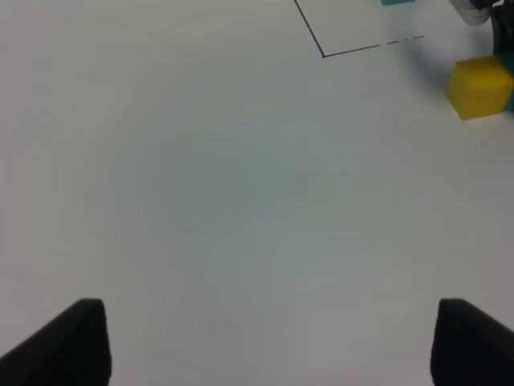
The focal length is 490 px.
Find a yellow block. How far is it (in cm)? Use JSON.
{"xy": [480, 88], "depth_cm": 43.8}
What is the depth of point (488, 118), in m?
0.465
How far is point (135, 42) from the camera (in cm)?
54.9
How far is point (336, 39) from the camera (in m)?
0.550
